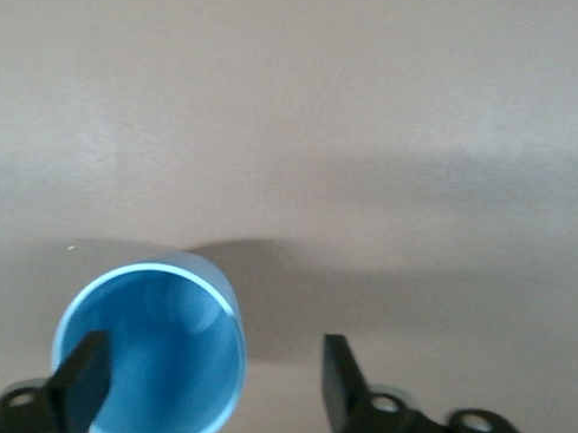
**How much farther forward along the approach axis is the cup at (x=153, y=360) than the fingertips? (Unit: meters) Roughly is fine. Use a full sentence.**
Projected onto the approach axis, the distance from the fingertips to the cup at (x=153, y=360) comes to 0.09 meters.

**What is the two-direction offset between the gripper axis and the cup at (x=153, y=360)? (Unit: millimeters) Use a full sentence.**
The sideways and vertical offset from the gripper's axis to the cup at (x=153, y=360) is 41 millimeters to the left and 39 millimeters down.

